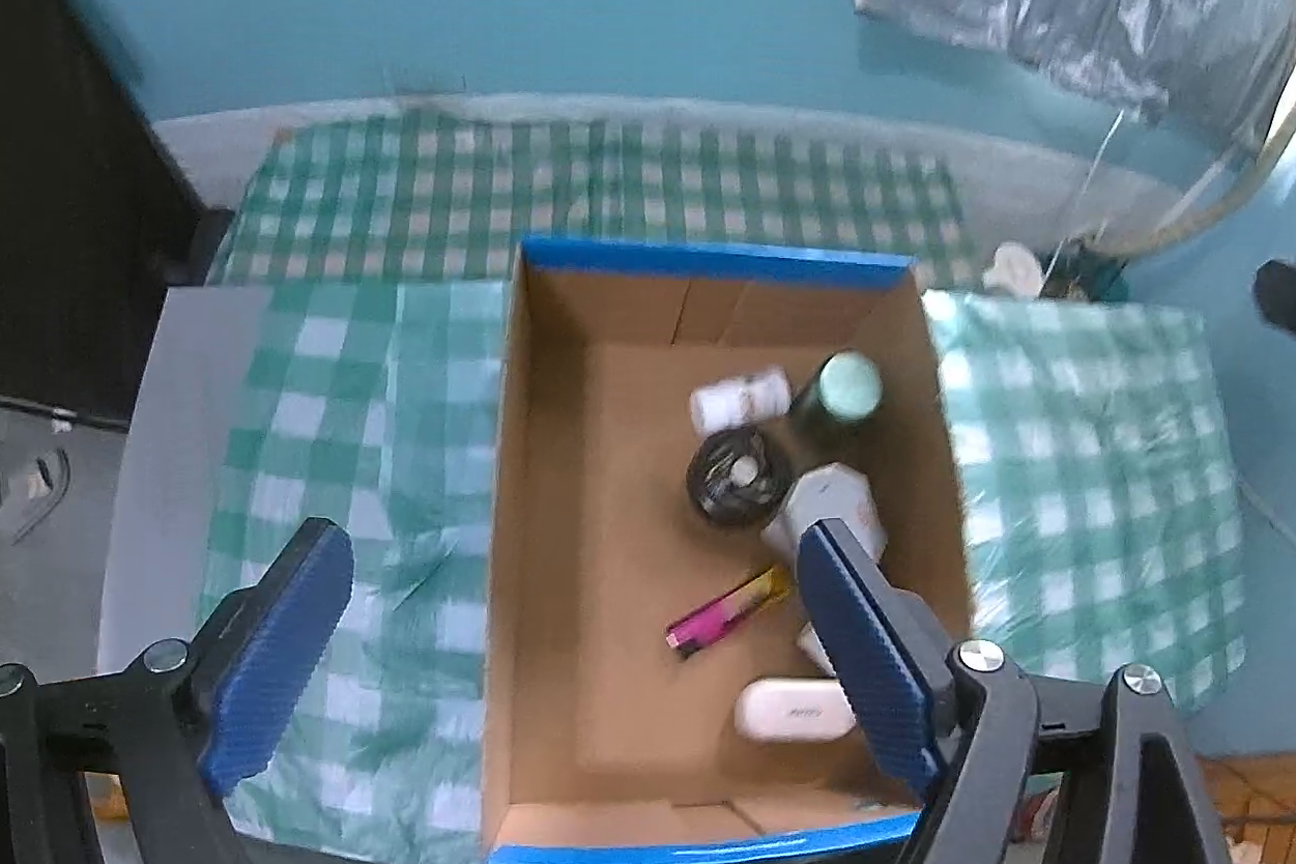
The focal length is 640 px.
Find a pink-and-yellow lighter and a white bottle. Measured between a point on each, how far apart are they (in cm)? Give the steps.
Pink-and-yellow lighter: at (726, 610), depth ≈ 34.0 cm
White bottle: at (737, 400), depth ≈ 37.4 cm
Offset in the image plane ≈ 12.2 cm
Depth offset = 37.4 - 34.0 = 3.4 cm
Total distance = sqrt(offset in the image plane^2 + depth offset^2) = sqrt(12.2^2 + 3.4^2) = 12.7 cm
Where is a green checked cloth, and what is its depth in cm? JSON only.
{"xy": [369, 481], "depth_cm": 38.5}
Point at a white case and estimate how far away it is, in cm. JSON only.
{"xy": [788, 711], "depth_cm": 29.8}
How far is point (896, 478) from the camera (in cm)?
33.0
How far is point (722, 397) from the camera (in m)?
0.376
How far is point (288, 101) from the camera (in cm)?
92.5
